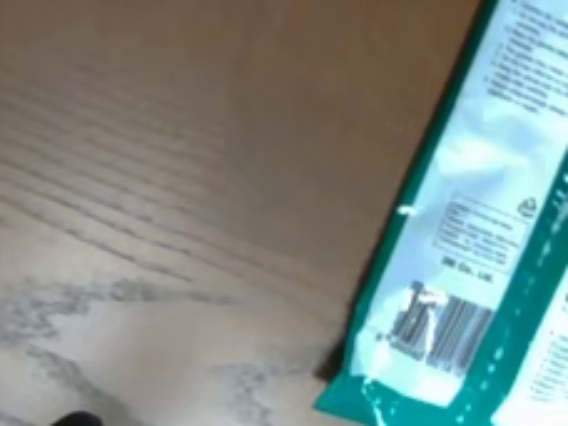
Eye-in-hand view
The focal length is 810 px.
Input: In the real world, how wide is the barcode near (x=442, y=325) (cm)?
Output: 3.4 centimetres.
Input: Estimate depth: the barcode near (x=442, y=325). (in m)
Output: 0.326 metres.
